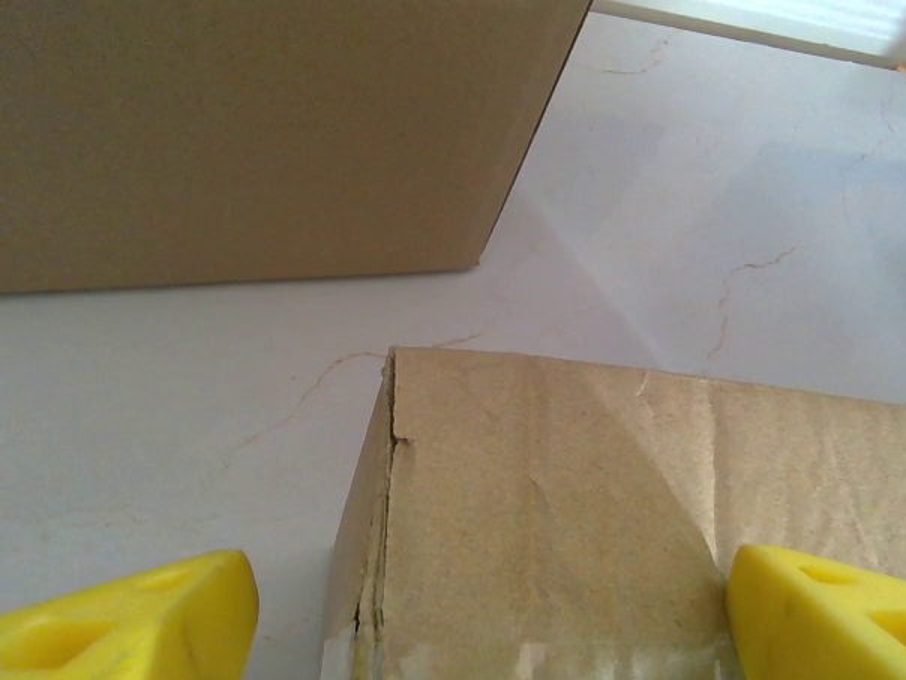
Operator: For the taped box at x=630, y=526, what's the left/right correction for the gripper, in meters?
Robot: 0.022m to the right
